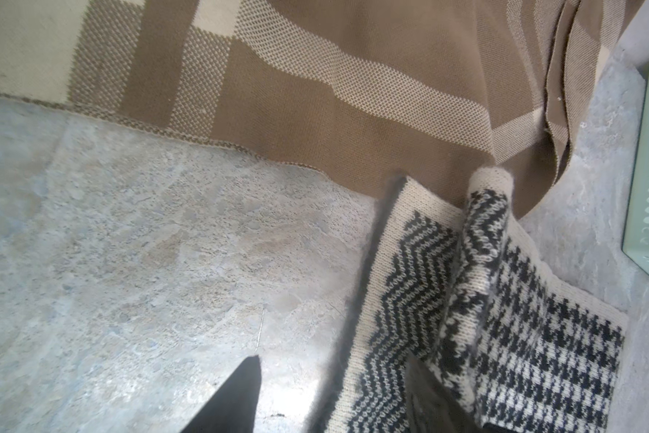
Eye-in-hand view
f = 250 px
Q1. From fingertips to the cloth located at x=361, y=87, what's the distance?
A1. approximately 16.5 centimeters

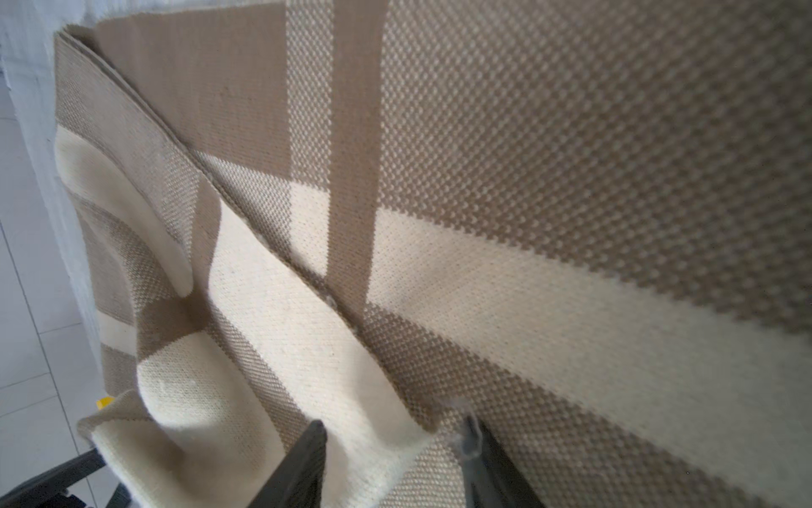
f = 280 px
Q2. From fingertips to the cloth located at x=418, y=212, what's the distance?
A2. approximately 6.6 centimeters

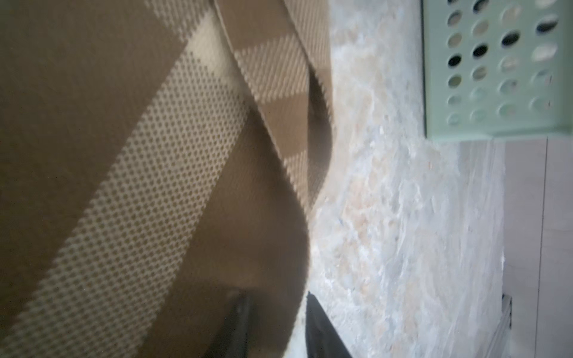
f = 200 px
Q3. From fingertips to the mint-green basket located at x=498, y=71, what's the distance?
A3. approximately 24.1 centimeters

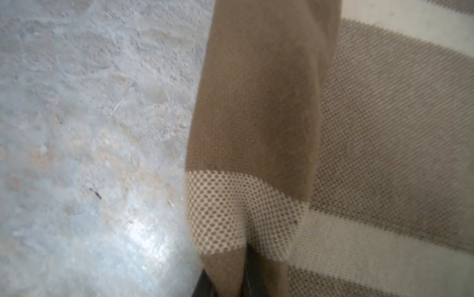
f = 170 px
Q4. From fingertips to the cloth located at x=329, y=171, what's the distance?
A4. approximately 6.9 centimeters

